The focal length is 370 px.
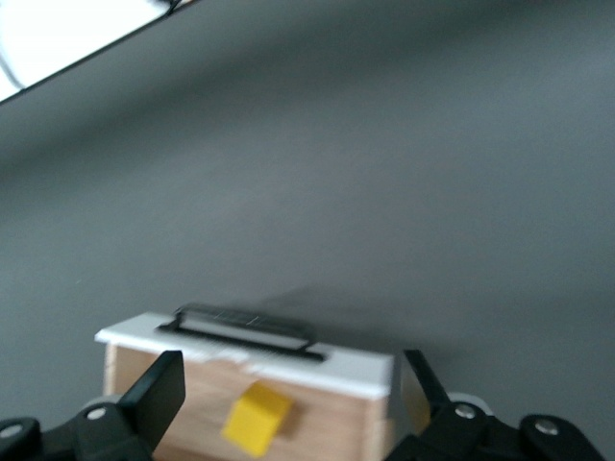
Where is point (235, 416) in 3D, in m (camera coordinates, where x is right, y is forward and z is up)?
(-0.081, 0.406, -0.203)

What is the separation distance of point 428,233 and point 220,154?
12.52 inches

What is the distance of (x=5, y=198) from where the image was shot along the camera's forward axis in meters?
0.65

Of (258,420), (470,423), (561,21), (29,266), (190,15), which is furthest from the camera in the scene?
(29,266)

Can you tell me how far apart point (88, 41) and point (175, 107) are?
0.607 ft

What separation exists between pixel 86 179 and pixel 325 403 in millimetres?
517

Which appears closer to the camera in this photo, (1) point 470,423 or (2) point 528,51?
(1) point 470,423

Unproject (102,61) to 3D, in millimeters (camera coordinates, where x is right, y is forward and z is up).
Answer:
(-329, 584, 270)

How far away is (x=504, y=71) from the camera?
454 millimetres

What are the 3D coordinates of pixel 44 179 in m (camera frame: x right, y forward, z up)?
(-0.454, 0.630, 0.091)

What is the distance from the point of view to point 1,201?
65.5 cm

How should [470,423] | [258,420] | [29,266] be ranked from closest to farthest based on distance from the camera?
1. [470,423]
2. [258,420]
3. [29,266]

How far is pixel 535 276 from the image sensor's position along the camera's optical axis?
0.47 m

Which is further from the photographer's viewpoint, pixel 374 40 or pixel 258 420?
pixel 374 40

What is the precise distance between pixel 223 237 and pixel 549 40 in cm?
49.5

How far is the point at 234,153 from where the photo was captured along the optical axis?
1.791 ft

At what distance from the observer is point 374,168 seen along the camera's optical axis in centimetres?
50.1

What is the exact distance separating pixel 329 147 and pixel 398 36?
6.54 inches

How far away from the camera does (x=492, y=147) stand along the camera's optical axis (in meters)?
0.47

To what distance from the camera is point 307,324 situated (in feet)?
1.78

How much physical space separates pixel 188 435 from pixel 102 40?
0.59m

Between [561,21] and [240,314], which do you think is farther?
[240,314]

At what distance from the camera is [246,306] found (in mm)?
563
